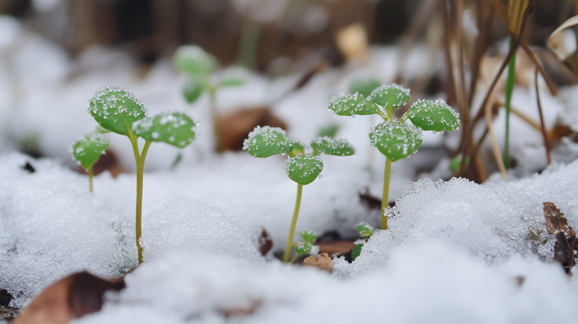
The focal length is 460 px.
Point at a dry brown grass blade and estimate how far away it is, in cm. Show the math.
Pixel: (542, 123)
Edge pixels: (536, 68), (549, 164)
Size in pixels = √((549 − 536)² + (164 − 68)²) = 97 px
Real size ≈ 2.0 cm
Distance = focal length × real size ÷ size in pixels = 460 × 2.0 ÷ 97 = 9.5 cm
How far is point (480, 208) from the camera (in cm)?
8.0
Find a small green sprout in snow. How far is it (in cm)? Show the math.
Pixel: (142, 126)
Edge pixels: (121, 88), (142, 260)
Size in pixels = √((142 − 121)² + (260 − 88)²) = 173 px
Real size ≈ 2.8 cm
Distance = focal length × real size ÷ size in pixels = 460 × 2.8 ÷ 173 = 7.4 cm
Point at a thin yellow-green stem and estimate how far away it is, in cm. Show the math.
Pixel: (138, 189)
Edge pixels: (137, 137), (138, 264)
Size in pixels = √((138 − 137)² + (264 − 137)²) = 127 px
Real size ≈ 2.2 cm
Distance = focal length × real size ÷ size in pixels = 460 × 2.2 ÷ 127 = 8.0 cm
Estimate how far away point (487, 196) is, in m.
0.082
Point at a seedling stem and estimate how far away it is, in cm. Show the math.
Pixel: (293, 224)
Edge pixels: (285, 262), (301, 184)
Size in pixels = √((301 − 285)² + (262 − 184)²) = 80 px
Real size ≈ 1.5 cm
Distance = focal length × real size ÷ size in pixels = 460 × 1.5 ÷ 80 = 8.6 cm
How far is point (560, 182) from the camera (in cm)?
8.6
